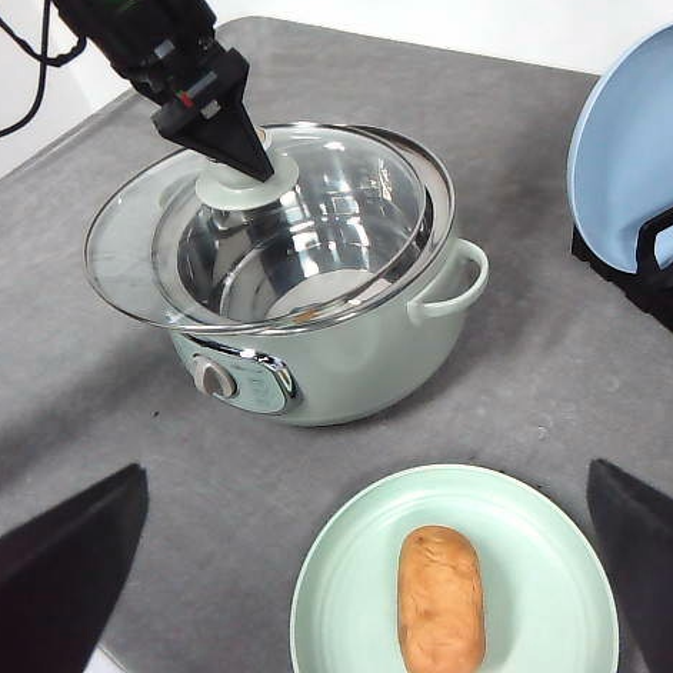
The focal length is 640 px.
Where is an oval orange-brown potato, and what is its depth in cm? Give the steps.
Pixel: (439, 586)
Edge pixels: (397, 601), (482, 598)
Span in the image = √((482 - 397)² + (601 - 598)²) = 85 px
Physical span ≈ 5.0 cm
Distance = focal length · physical span / span in the image = 640 · 5.0 / 85 = 37.6 cm
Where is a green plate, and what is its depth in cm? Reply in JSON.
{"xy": [547, 597], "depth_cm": 41.2}
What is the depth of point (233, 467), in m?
0.519
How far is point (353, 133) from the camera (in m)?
0.544
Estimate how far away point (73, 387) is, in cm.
60.2
